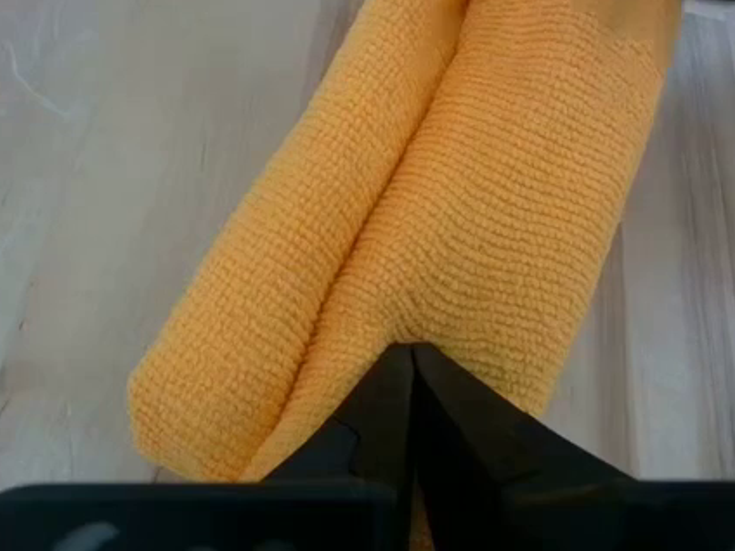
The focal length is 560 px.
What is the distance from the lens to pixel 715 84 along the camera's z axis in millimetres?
170

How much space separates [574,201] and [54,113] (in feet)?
0.431

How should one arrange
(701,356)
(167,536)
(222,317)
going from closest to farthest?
(167,536), (222,317), (701,356)

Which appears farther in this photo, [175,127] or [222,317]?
[175,127]

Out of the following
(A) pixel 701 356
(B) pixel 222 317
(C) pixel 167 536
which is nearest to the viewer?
(C) pixel 167 536

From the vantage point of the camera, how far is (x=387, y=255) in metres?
0.117

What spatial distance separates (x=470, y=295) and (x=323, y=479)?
62mm

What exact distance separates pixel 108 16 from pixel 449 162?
0.351 ft

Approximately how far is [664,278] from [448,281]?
7.1cm

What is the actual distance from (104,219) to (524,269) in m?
0.103

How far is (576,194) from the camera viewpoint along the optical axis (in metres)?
0.121

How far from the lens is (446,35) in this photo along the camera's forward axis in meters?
0.142

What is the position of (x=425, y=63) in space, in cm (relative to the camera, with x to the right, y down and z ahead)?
(1.4, -5.2, 13.8)

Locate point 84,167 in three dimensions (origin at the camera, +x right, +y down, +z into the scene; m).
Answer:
(-0.073, -0.028, 0.142)

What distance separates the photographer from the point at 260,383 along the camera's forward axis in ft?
0.372

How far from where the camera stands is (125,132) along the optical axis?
0.147 metres

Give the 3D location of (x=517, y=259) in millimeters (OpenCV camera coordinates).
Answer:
(31, -3, 115)

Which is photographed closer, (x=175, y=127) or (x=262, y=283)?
(x=262, y=283)

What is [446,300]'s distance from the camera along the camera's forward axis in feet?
0.367

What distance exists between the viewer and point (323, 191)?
0.405 ft

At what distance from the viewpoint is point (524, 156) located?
0.122 metres

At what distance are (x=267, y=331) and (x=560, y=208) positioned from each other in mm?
67

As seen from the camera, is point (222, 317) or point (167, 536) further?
point (222, 317)
